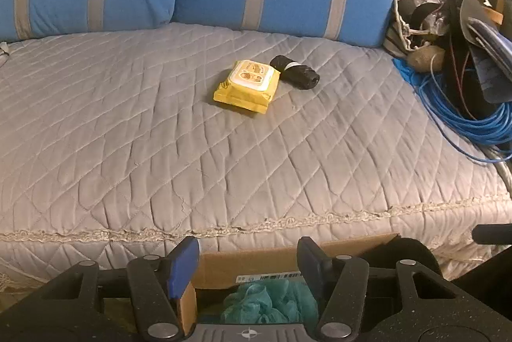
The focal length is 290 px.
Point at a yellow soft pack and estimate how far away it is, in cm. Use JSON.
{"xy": [250, 86], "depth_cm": 44.4}
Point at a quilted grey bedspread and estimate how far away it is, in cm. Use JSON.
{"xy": [96, 147], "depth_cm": 36.1}
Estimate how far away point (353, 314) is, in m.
0.065
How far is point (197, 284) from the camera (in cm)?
31.7
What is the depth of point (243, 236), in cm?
33.6
